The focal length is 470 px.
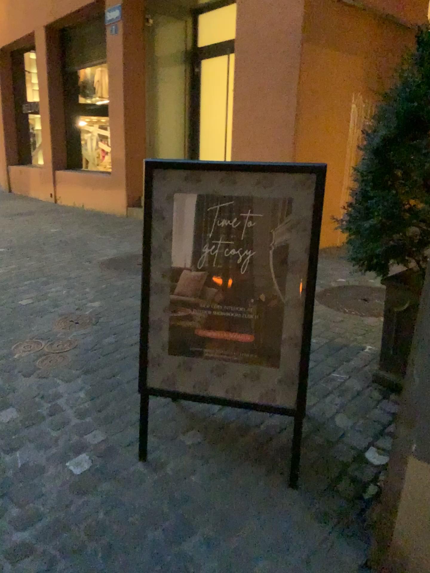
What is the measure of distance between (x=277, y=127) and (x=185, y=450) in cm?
374

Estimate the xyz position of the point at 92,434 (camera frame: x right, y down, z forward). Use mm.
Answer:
(-515, 649, 1993)

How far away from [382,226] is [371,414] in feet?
2.79

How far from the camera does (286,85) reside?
467 centimetres

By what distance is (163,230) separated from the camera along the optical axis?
5.68 ft

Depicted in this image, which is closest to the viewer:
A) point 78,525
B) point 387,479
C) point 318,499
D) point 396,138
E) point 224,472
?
point 387,479

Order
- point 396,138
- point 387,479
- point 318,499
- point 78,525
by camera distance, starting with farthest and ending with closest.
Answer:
point 396,138 > point 318,499 > point 78,525 > point 387,479

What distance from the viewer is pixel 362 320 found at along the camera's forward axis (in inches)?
127

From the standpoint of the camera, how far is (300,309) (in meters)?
1.65

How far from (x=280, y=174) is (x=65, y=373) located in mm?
1572

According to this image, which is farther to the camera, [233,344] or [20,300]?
[20,300]

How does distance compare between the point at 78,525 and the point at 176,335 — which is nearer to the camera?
the point at 78,525

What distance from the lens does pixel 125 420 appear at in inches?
82.1

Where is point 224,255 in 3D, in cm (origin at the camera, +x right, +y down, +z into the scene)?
(4, -9, 169)

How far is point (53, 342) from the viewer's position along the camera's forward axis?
111 inches

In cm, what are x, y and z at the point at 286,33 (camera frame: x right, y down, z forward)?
(69, -236, 452)

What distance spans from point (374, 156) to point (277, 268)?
2.88 ft

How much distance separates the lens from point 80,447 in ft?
6.27

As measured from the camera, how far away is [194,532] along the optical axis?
4.97ft

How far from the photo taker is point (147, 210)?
5.72ft

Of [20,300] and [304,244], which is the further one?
[20,300]

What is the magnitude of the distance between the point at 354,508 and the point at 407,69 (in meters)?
1.80

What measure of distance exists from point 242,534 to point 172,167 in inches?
49.4
